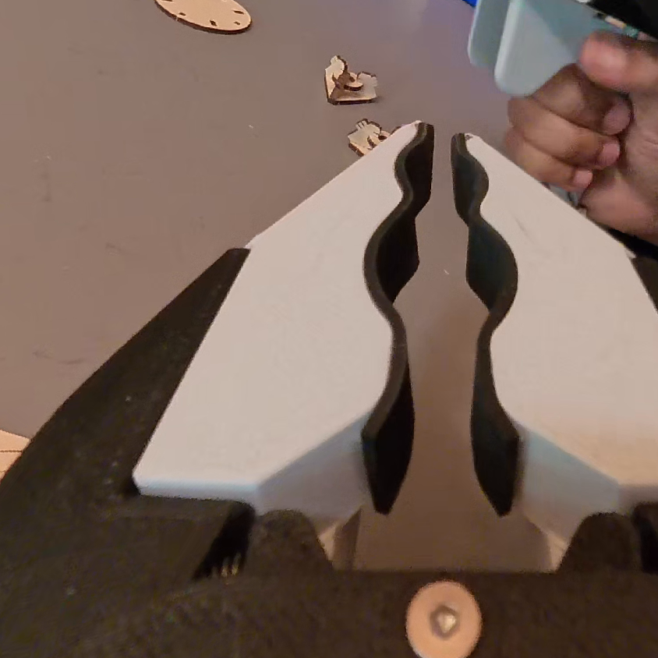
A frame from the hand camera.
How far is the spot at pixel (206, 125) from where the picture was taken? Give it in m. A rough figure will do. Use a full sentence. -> The range from the camera to the spot at pixel (206, 125) is 0.29 m.
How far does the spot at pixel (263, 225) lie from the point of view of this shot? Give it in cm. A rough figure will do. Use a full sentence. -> In camera coordinates, the spot at pixel (263, 225) has a depth of 25 cm.
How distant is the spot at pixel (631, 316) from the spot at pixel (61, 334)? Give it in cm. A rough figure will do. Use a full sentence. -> The spot at pixel (631, 316) lies at a distance from the spot at pixel (61, 334) of about 17 cm.
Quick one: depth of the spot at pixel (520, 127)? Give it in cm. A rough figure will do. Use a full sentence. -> In this image, the depth of the spot at pixel (520, 127) is roughly 26 cm.
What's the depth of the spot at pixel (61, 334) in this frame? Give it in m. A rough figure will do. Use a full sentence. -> Relative to the camera, the spot at pixel (61, 334) sits at a depth of 0.20 m.
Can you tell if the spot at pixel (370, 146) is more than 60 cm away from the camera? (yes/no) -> No.
